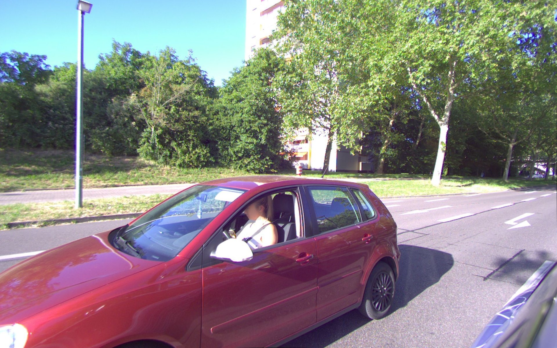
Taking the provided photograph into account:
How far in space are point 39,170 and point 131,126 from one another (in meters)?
5.95

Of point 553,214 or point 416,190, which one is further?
point 416,190

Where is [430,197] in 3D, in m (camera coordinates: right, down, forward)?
(9.12, 1.49, 16.81)

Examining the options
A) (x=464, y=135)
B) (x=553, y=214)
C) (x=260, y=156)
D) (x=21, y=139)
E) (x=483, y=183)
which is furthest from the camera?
(x=464, y=135)

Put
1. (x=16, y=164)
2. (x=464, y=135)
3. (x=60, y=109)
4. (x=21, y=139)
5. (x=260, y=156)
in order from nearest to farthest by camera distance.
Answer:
(x=16, y=164), (x=21, y=139), (x=60, y=109), (x=260, y=156), (x=464, y=135)

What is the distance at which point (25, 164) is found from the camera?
1551 centimetres

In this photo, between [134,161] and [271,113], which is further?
[271,113]

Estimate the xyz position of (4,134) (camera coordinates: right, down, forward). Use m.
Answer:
(-15.55, -2.02, 16.58)

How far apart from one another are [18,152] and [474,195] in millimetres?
27929

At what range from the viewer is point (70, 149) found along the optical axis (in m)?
18.0

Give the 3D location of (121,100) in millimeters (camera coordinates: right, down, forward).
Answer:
(-11477, -5051, 21584)

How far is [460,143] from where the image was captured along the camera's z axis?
41.2 meters

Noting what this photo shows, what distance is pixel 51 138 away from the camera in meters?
17.4

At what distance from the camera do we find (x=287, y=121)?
70.6 ft

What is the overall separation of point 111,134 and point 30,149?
169 inches

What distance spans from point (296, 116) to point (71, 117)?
48.6ft

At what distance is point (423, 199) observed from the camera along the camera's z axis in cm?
1573

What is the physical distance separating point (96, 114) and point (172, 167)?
19.9 feet

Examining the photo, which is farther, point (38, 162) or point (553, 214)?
point (38, 162)

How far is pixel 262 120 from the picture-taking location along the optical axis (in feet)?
74.9

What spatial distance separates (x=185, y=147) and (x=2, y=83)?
10.4m

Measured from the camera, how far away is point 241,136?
880 inches

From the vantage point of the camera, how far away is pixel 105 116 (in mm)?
20224
